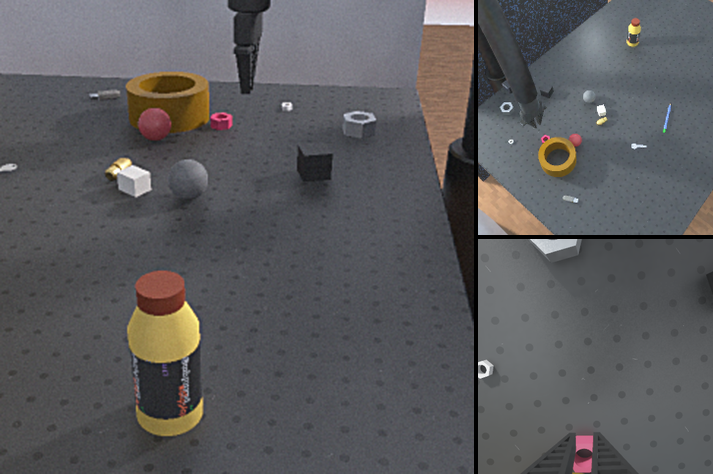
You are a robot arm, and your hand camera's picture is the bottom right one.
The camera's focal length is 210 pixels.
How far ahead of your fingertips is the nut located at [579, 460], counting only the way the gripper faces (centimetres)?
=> Roughly 4.6 cm
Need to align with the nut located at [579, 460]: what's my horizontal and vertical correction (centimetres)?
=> Left by 0.8 cm and down by 4.3 cm
